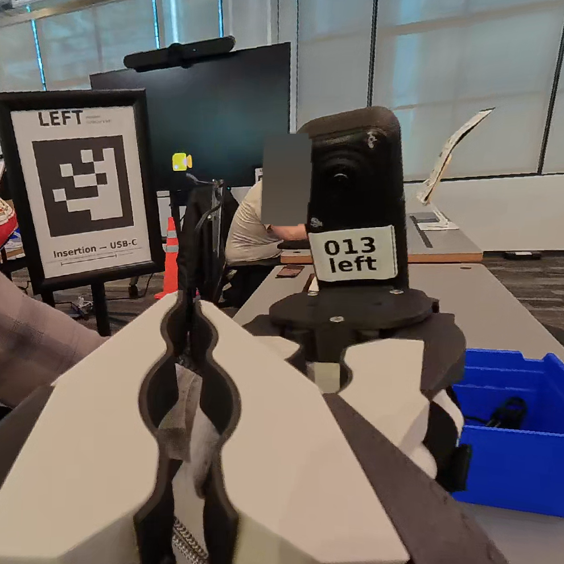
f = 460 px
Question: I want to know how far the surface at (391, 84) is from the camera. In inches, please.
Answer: about 199.5 in

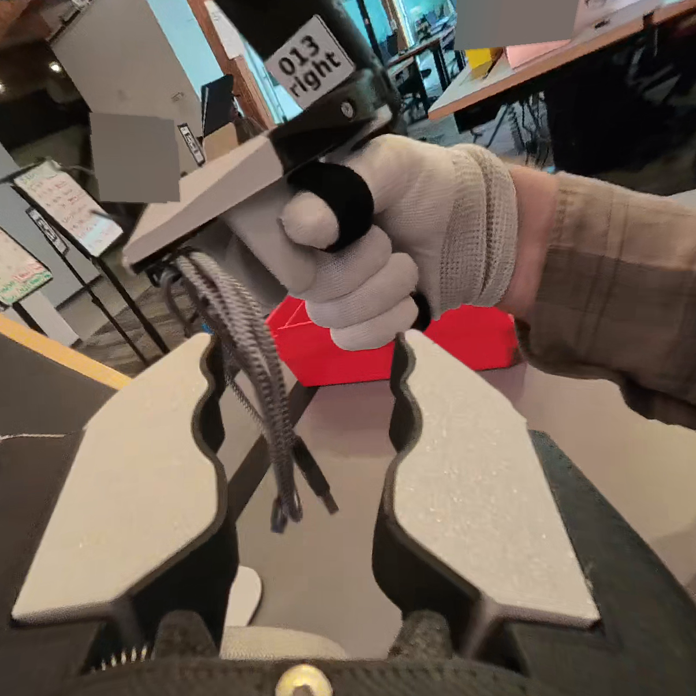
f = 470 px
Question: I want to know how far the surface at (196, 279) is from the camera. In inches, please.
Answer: about 5.8 in

